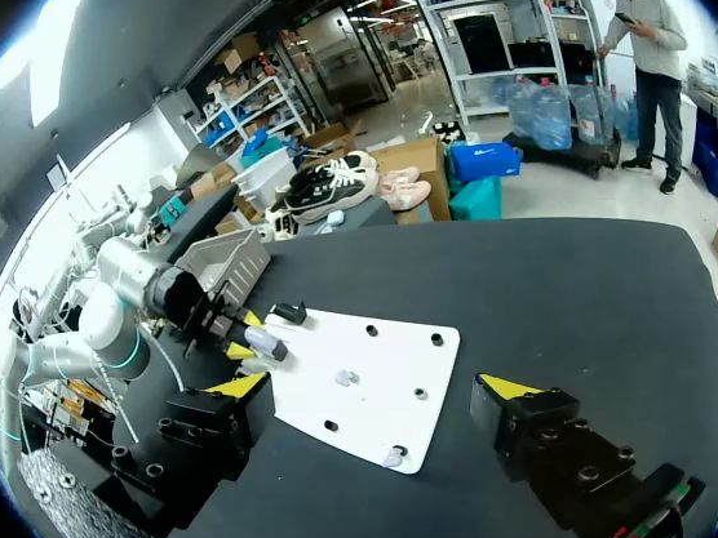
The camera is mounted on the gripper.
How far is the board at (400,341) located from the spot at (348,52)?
The distance from the board at (400,341) to the spot at (348,52) is 5040 mm.
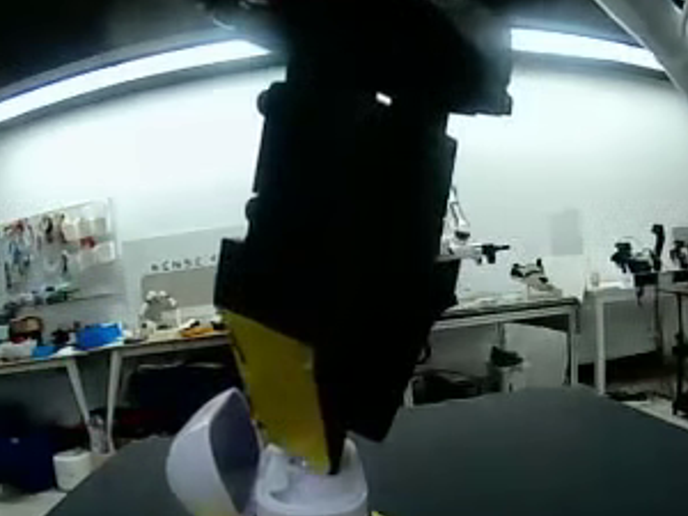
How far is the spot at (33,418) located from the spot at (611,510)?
The distance from the spot at (33,418) to the spot at (611,510) is 3363 mm.
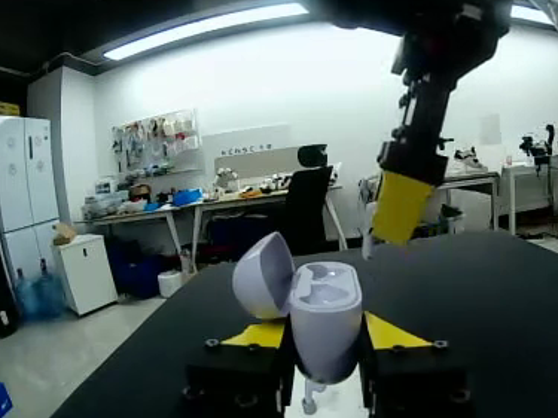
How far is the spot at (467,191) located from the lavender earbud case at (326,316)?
The distance from the spot at (467,191) to the lavender earbud case at (326,316) is 2835 mm.
